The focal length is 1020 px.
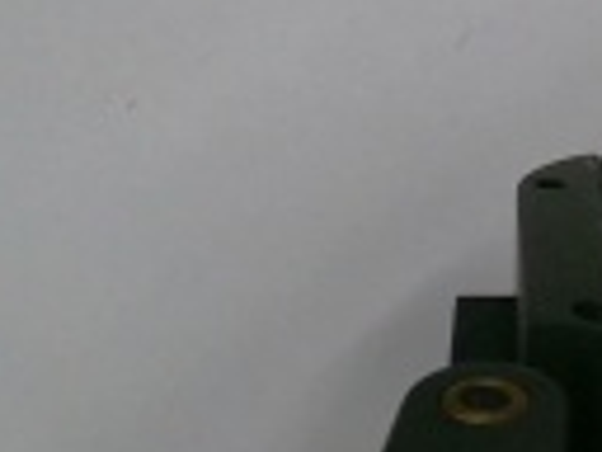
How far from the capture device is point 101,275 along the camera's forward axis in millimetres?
144

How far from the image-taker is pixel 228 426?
128mm

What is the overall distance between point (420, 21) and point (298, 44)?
0.71 inches

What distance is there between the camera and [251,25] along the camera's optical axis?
0.156 m

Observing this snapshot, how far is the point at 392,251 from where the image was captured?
0.132 meters

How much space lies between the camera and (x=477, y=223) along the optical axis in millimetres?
131

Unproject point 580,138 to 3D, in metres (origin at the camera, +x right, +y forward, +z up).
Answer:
(0.037, 0.132, 0.012)

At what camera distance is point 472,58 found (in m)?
0.143

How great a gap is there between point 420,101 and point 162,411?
0.174 feet

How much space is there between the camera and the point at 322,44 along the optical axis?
5.95 inches

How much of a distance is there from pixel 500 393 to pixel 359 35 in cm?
8.5

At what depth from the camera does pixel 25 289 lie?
14.6cm

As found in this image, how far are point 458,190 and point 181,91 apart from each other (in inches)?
1.77

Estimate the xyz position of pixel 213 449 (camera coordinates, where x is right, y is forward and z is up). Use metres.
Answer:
(-0.010, 0.128, -0.027)

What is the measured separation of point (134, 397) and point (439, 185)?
47mm

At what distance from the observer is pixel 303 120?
5.74 inches

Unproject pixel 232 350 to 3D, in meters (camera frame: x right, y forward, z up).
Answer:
(-0.008, 0.133, -0.016)
